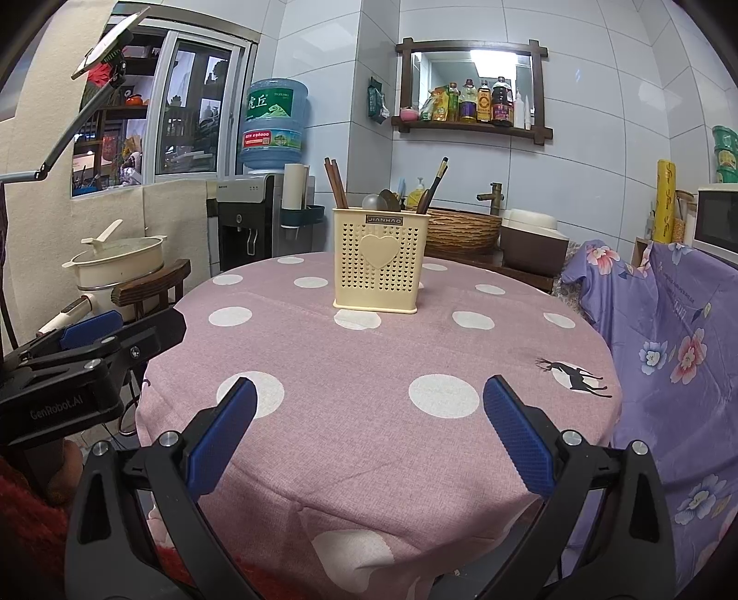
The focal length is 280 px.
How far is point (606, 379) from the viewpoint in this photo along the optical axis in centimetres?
26.6

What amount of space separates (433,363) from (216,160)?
4.078 ft

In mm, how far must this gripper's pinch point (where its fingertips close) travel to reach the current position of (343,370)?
170

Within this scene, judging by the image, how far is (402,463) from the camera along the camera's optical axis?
0.18 metres

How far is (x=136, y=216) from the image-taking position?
730 mm

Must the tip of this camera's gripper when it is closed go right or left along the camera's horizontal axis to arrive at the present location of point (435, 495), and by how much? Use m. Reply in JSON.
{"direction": "right", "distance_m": 0.043}

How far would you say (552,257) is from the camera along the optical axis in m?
0.71

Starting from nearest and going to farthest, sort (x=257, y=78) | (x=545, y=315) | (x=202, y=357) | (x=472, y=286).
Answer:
(x=202, y=357) → (x=545, y=315) → (x=472, y=286) → (x=257, y=78)

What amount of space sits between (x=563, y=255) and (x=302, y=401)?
0.84 m

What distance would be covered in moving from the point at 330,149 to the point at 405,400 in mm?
1064

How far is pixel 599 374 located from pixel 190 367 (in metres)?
0.51

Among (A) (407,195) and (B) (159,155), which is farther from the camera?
(A) (407,195)

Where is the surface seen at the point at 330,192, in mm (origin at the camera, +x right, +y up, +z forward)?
(-157, 428, 1091)

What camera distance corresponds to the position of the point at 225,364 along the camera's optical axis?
0.917 ft

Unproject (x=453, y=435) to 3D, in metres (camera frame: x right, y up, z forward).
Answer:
(0.069, -0.113, 0.209)

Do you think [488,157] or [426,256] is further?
[488,157]

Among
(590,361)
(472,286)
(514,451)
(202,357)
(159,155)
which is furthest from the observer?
(159,155)

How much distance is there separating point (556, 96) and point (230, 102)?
1.49 metres

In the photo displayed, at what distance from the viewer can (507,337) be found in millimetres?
378

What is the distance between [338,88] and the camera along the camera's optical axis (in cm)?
92.6

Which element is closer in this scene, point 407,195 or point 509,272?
point 509,272

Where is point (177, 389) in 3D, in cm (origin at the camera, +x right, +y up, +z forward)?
(-19.1, -9.1, 22.4)

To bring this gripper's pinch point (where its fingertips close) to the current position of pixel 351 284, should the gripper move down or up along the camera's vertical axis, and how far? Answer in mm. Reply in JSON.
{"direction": "up", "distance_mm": 58}

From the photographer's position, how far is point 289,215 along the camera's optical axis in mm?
946

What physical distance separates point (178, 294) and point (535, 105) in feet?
4.99

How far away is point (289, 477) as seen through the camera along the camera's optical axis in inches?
6.37

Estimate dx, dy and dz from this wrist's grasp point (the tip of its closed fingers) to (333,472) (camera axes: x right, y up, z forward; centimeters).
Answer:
(-2.6, -8.6, 4.1)
